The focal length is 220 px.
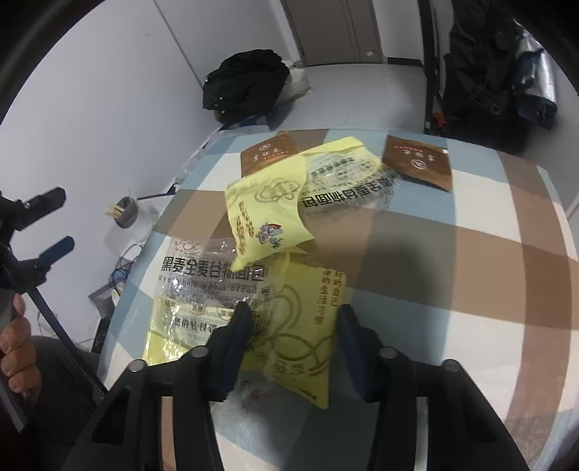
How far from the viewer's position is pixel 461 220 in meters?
0.12

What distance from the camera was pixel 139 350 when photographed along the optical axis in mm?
143

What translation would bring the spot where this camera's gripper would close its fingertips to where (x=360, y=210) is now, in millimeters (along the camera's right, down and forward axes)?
(45, -65, 23)

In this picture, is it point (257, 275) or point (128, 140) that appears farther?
point (128, 140)

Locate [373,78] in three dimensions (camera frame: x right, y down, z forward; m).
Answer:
(0.577, -1.274, 1.211)

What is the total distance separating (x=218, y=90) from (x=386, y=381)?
1112 millimetres

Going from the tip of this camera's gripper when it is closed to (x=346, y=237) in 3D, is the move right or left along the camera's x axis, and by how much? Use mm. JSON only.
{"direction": "right", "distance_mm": 33}

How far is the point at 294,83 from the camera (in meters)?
1.07

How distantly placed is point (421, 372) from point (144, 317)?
205mm

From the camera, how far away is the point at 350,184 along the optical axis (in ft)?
0.53

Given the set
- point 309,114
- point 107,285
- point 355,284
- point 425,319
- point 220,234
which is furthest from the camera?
point 309,114

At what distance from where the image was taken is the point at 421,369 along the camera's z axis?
0.07m

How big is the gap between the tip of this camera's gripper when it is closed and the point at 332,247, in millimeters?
48

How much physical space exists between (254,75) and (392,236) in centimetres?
104.0

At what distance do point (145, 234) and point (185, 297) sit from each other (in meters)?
0.73

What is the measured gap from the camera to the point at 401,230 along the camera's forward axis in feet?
0.45

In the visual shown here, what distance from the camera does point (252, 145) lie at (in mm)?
236

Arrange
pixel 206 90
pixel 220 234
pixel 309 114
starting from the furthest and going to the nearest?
pixel 309 114, pixel 206 90, pixel 220 234

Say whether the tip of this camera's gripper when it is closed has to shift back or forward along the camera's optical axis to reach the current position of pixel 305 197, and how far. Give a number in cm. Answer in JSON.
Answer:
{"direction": "forward", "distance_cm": 3.0}

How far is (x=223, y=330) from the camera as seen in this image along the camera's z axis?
0.09 m

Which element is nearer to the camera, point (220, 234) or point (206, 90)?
point (220, 234)

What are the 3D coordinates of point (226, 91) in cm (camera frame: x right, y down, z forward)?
(-30.2, -70.1, 76.3)

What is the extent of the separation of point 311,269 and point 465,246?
0.343 feet

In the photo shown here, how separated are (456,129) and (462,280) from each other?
0.37 metres

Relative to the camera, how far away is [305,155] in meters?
0.17

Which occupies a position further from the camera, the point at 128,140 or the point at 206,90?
the point at 206,90

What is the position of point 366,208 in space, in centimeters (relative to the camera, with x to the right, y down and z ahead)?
(5.0, -3.0, 15.2)
